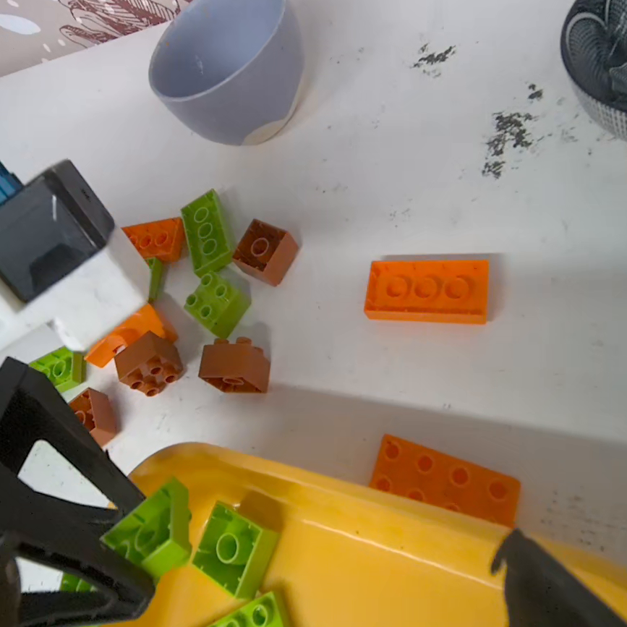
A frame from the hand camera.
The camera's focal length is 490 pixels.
Tip to tip, the orange plate at 411,290 measures about 6 cm.
The camera sees the orange plate at 411,290 at a depth of 27 cm.
The span of the orange plate at 411,290 from edge to edge is 3 cm.
The orange plate at 411,290 and the yellow tray at 382,579 sit about 14 cm from each other.
